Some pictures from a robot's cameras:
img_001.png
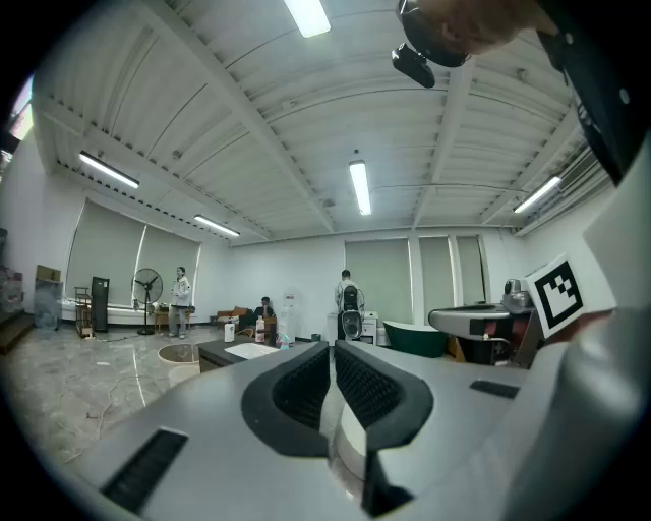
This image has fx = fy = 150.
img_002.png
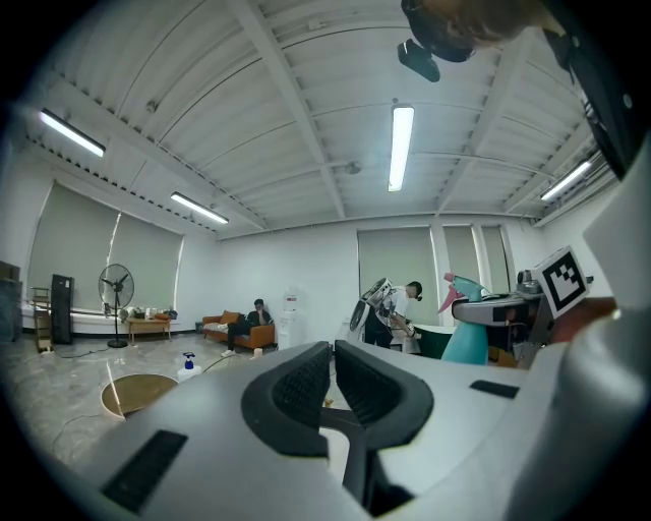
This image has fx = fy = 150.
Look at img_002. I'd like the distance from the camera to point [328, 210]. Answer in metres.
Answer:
3.00 m
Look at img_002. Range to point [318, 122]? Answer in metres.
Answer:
1.25 m
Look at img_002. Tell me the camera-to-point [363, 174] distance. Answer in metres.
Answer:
2.02 m
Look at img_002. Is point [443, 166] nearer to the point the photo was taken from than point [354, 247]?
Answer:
yes
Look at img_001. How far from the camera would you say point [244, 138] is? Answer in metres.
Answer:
1.36 m
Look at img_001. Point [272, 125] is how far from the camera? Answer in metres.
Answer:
1.26 m
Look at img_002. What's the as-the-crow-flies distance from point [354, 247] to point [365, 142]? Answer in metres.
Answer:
1.87 m
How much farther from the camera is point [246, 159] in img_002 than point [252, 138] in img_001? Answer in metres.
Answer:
0.28 m
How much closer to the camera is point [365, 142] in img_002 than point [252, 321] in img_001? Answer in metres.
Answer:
1.80 m
